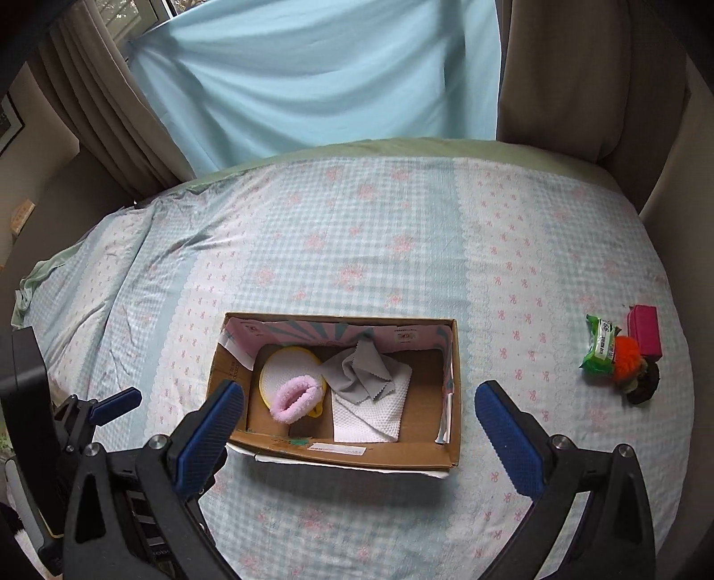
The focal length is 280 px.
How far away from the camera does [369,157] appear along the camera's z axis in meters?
0.612

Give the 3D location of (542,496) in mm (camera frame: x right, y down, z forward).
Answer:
(49, 50, 46)

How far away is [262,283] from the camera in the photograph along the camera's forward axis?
20.02 inches

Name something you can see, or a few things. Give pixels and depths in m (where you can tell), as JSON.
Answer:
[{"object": "grey cloth", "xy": [357, 370], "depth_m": 0.375}, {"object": "green packet", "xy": [599, 343]}, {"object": "dark ring", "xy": [644, 388]}, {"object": "white cloth", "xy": [370, 412], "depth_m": 0.353}, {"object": "orange pom-pom", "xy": [627, 352]}, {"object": "pink block", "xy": [644, 333]}]

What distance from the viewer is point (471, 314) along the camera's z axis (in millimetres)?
400

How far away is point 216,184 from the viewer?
2.350 feet

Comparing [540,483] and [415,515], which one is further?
[415,515]

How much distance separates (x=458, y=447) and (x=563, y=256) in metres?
0.402

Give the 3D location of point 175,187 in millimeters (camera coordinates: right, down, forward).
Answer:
(-724, -470, 836)

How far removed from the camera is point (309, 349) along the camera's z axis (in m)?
0.422

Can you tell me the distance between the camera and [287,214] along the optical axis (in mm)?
581

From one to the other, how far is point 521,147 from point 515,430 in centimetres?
78.4

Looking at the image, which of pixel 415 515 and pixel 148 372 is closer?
pixel 415 515

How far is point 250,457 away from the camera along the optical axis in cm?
36.0

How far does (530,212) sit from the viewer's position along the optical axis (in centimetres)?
45.5

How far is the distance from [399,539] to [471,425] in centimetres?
19.4

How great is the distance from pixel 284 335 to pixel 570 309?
46.8 cm

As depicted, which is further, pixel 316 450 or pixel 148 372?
pixel 148 372
